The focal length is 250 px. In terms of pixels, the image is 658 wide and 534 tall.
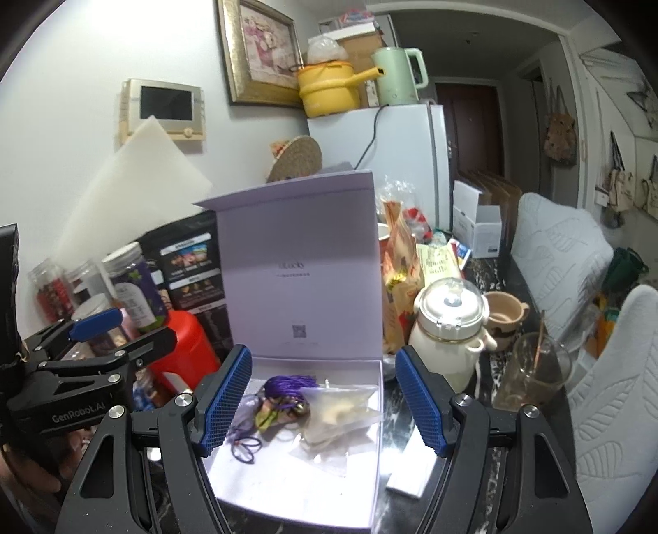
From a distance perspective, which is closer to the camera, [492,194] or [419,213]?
[419,213]

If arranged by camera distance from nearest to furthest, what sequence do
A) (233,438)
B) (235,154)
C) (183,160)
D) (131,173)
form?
(233,438) → (131,173) → (183,160) → (235,154)

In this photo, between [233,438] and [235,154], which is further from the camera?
[235,154]

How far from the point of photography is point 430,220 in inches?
33.95

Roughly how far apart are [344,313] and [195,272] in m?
0.23

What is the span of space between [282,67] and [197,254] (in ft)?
2.78

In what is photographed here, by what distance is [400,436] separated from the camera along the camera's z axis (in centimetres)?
27.2

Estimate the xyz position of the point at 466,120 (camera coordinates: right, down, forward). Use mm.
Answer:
(1980, -2214, 2569)

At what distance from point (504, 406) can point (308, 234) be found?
34.5 cm

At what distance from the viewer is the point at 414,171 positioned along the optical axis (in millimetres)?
803

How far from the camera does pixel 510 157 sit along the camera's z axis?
2.41 meters

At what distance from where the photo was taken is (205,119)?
0.52 m

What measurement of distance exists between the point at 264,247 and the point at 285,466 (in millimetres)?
291

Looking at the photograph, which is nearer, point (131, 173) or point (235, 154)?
point (131, 173)

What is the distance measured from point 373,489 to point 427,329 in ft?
0.66

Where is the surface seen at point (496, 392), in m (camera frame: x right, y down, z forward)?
(0.256, 0.166, 0.285)

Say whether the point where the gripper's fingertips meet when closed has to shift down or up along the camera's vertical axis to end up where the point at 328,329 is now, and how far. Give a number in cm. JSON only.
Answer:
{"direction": "down", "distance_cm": 2.8}

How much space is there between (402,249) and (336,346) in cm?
15.4

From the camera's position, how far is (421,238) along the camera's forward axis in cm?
63.8

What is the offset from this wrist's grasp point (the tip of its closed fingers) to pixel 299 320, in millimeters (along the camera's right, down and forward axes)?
(-33, 17, 207)

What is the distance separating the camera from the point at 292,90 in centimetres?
76.7

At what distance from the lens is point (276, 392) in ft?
0.95

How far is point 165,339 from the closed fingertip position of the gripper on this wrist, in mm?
103

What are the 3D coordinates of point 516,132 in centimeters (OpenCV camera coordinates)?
(242.1, -186.3, 207.3)

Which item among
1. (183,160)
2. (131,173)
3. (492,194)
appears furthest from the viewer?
(492,194)

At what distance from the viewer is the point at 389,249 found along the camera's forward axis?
1.105 ft

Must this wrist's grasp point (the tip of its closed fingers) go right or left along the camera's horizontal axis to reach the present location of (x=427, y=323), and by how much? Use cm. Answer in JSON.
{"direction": "right", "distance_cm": 11.5}
